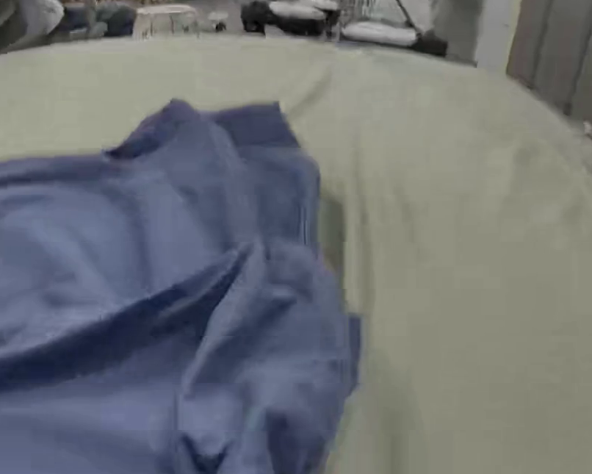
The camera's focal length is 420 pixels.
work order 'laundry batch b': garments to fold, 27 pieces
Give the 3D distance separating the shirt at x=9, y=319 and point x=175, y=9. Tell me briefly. Roughly 217.8cm.
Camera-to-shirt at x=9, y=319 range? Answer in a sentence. I'd estimate 18.9cm.
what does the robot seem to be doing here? it looks like it's handling laundry, maybe folding it.
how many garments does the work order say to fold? it says 27 pieces.
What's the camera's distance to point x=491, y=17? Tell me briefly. Estimated at 253.3cm.
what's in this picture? a crumpled blue garment is lying on a surface covered with a pale greenish cloth, with some blurry clutter in the background.
